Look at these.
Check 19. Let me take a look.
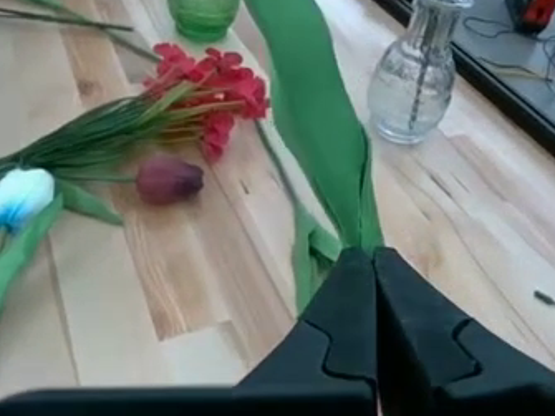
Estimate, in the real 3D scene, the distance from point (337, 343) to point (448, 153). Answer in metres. Approximately 0.452 m
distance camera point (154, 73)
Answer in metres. Approximately 0.510 m
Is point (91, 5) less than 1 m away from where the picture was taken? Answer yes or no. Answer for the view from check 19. Yes
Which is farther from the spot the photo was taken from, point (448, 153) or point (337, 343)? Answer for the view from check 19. Point (448, 153)
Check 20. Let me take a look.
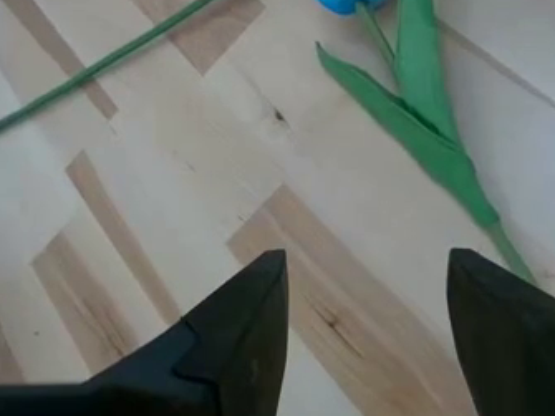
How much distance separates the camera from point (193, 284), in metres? Approximately 0.245 m
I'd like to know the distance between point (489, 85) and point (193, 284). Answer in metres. Approximately 0.151 m
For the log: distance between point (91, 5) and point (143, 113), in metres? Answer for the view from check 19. Approximately 0.262 m
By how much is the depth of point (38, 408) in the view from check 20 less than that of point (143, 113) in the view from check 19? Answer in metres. 0.363 m
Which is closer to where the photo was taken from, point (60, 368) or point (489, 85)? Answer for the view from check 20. Point (489, 85)
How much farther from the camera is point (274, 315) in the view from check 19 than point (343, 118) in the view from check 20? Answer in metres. 0.107 m
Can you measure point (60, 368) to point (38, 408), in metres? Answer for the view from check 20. Approximately 0.254 m
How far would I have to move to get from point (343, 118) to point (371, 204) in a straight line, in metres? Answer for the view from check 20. Approximately 0.041 m
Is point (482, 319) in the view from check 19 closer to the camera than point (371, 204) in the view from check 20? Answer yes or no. No
